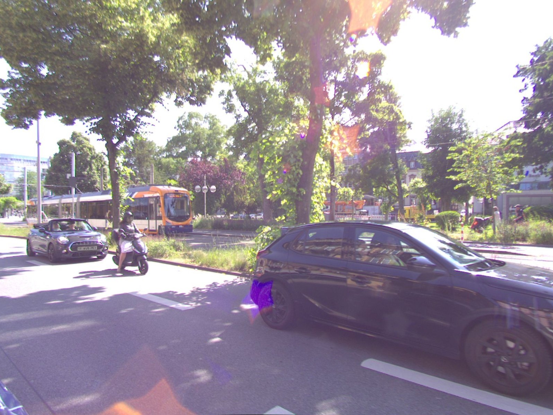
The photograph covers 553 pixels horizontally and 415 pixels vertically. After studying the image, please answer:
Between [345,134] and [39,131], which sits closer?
[345,134]

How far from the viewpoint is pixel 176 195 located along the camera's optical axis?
22211 mm

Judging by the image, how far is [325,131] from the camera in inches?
337

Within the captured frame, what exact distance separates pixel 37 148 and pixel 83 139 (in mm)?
42936

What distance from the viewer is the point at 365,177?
4313 centimetres

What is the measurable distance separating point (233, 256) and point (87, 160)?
57.5 meters

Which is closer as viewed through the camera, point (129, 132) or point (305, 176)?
point (305, 176)

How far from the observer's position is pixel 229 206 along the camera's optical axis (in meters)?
57.9

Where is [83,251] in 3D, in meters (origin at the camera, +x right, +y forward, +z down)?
(-6.14, 10.72, 1.36)

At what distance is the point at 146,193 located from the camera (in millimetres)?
22166

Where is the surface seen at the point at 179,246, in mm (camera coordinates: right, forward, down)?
(-3687, 13025, 1444)

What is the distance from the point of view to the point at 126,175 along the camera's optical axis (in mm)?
14274

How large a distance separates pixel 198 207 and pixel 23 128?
25.9m

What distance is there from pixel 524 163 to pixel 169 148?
53.7 m

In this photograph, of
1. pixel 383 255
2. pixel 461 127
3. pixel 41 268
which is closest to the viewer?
pixel 383 255

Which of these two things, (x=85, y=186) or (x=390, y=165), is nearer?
(x=390, y=165)

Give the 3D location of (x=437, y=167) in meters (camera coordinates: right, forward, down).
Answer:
(18.70, 40.88, -4.56)

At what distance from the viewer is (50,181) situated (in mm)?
56031

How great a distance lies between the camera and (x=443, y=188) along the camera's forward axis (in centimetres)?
4143

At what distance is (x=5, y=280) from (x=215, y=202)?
31.5m

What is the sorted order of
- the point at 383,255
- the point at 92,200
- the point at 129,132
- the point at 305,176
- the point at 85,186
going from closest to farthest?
the point at 383,255, the point at 305,176, the point at 129,132, the point at 92,200, the point at 85,186

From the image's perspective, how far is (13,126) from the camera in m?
13.4

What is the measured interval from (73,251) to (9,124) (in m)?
6.09
